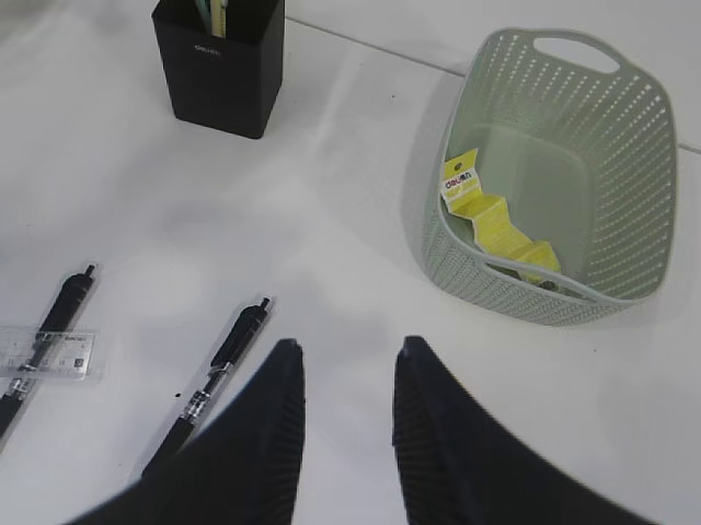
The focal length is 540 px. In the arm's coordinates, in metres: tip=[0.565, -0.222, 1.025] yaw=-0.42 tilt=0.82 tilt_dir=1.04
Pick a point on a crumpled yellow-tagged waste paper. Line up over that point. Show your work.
Crumpled yellow-tagged waste paper: pixel (487, 219)
Spot straight below the gripper: (299, 424)
Gap right in the image ≈ 0.144 m
Gap up in the image ≈ 0.151 m
Image right, in the arm's axes = (cos(yaw), sin(yaw)) = (cos(-0.42), sin(-0.42)) = (0.913, -0.408)
Image up, in the arm's axes = (-sin(yaw), cos(yaw)) = (0.408, 0.913)
Move = gap right × image right + gap up × image up = 0.144 × (0.913, -0.408) + 0.151 × (0.408, 0.913) = (0.193, 0.079) m
Goal = tip + move = (0.565, -0.222) + (0.193, 0.079) = (0.758, -0.143) m
Distance to move = √(0.193² + 0.079²) = 0.209 m
Lined up to begin with (within 0.02 m)? 0.209 ≥ 0.02, so no
